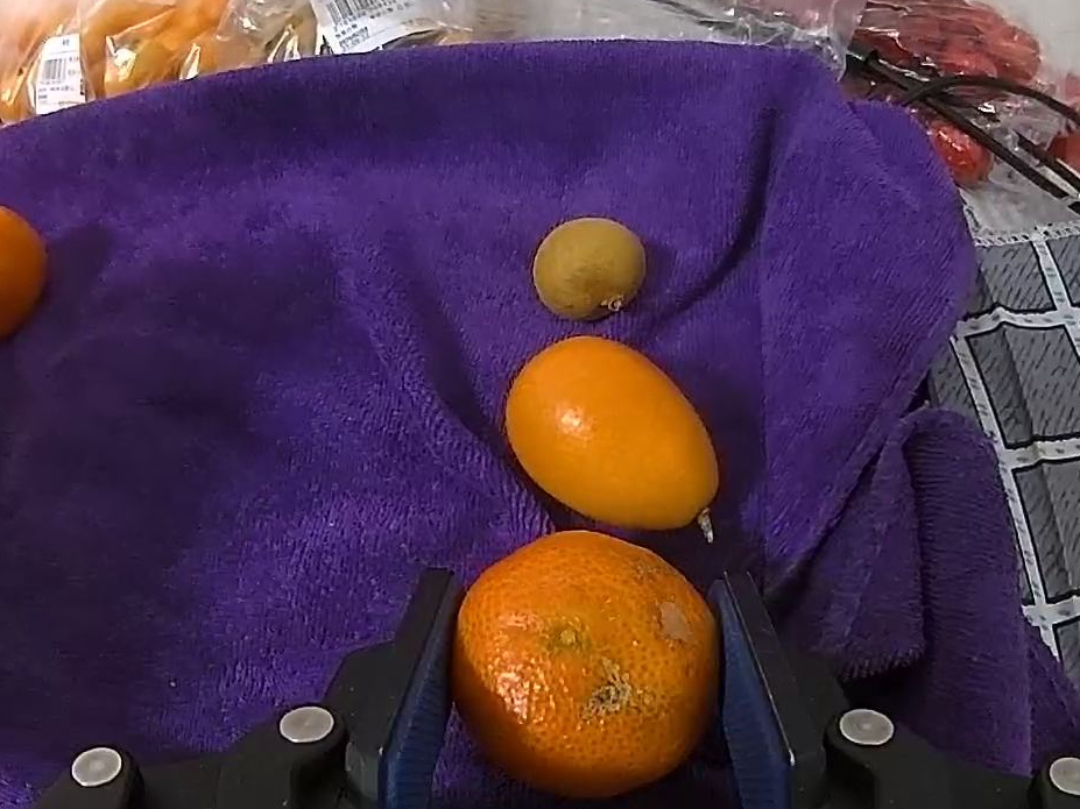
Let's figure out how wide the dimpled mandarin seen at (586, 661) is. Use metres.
0.039 m, roughly.
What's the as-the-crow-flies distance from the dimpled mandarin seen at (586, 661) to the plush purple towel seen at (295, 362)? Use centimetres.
10.9 cm or so.
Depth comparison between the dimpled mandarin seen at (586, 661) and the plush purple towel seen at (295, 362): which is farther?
The plush purple towel is further.
